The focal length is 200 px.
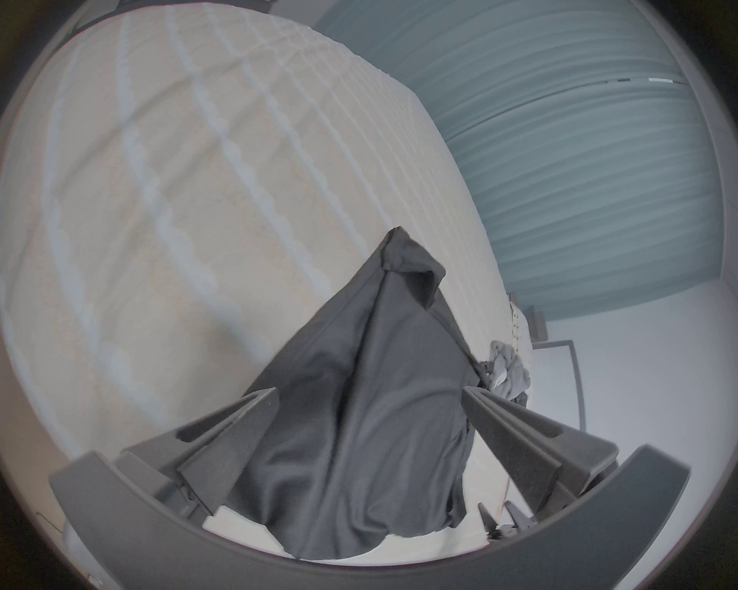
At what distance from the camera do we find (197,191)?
10.5cm

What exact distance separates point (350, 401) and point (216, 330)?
4.85 inches

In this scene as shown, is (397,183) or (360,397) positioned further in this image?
(397,183)

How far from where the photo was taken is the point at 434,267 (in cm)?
24.6

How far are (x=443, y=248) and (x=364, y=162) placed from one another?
0.791 ft

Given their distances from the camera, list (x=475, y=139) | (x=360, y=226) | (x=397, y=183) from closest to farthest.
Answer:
(x=360, y=226)
(x=397, y=183)
(x=475, y=139)

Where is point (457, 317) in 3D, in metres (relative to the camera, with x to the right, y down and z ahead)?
(0.185, 0.047, 0.388)

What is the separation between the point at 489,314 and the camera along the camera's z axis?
2.107ft

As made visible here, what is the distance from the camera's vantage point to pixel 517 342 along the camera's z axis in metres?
1.008

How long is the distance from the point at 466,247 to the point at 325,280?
1.725 feet

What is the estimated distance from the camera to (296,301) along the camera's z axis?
0.151 m

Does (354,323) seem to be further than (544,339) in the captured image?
No

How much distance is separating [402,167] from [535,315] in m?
1.841

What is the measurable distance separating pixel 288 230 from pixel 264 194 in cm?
3.7

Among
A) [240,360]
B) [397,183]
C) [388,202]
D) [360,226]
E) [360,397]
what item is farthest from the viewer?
[397,183]

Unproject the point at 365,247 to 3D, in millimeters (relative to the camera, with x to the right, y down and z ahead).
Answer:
(-3, -54, 222)

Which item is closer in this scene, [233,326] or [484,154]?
[233,326]

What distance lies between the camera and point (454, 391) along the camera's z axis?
1.063 ft

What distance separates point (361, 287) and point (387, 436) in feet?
0.544

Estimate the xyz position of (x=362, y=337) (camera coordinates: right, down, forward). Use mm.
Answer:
(-6, 41, 187)

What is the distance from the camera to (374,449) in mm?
173

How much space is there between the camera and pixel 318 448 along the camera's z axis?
13.3cm

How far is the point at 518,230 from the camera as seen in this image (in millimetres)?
1179
